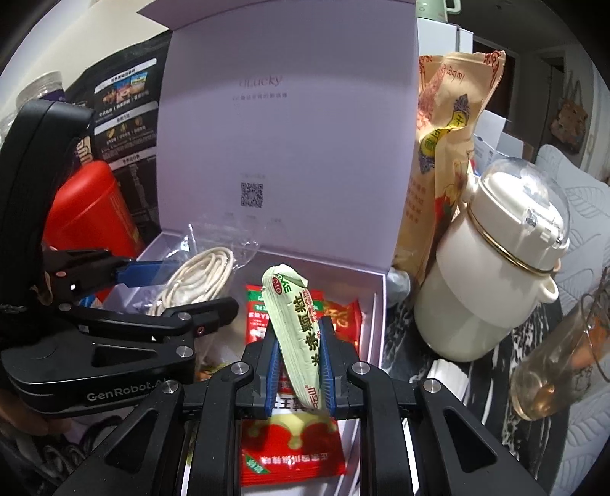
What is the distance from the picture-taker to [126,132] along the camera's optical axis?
0.546 feet

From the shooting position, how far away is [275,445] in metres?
0.093

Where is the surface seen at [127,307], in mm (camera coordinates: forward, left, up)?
(177, 164, -45)

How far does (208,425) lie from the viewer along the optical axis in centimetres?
4.8

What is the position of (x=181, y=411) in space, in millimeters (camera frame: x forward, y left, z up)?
(56, 37, -47)

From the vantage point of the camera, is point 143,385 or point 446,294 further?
point 446,294

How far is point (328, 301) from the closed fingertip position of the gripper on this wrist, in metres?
0.059

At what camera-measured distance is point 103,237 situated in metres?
0.157

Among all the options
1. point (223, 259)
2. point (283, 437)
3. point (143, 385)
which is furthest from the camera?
point (223, 259)

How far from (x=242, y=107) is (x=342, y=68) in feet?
0.256

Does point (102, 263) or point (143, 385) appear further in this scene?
point (102, 263)

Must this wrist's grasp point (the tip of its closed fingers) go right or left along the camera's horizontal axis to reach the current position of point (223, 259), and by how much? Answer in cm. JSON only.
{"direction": "left", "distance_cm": 5.5}

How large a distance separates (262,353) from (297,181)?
0.117 metres

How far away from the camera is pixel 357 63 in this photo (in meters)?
0.113

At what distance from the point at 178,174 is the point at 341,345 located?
0.192m

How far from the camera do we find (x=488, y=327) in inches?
4.63

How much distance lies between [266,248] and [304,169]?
7.0 centimetres

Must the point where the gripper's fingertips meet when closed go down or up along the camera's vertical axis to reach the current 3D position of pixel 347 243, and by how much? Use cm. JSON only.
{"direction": "up", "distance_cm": 4.8}

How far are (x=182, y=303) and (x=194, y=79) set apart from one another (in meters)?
0.183

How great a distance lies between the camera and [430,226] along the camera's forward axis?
0.486 feet

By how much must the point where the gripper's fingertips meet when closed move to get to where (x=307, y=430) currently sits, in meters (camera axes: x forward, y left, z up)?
(-0.027, -0.003, -0.055)

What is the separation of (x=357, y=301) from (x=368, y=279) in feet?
0.081

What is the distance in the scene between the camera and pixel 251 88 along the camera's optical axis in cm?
13.7

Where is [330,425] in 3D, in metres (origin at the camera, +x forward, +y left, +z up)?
(0.107, -0.017, -0.092)

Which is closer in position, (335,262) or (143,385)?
(143,385)

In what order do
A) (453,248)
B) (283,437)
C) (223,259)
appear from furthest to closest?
(223,259) → (453,248) → (283,437)

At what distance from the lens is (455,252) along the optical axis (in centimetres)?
13.0
